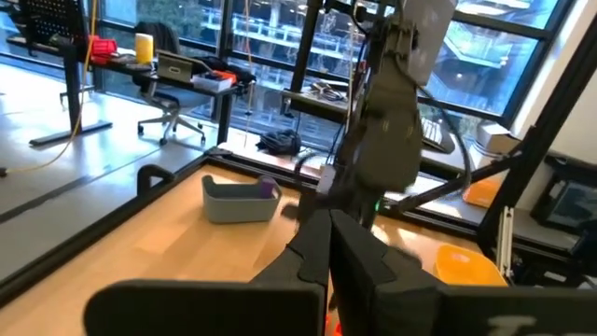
Range to the yellow tray?

About 22.6 inches.

Check if the spot at pixel column 171, row 217 is closer to camera than the spot at pixel column 535, row 251. Reply YES or NO.

YES

Please report the distance between the lens and the spot at pixel column 561, row 175.

Roughly 113.1 inches from the viewpoint.

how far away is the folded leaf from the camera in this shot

I don't see the folded leaf anywhere in the frame.

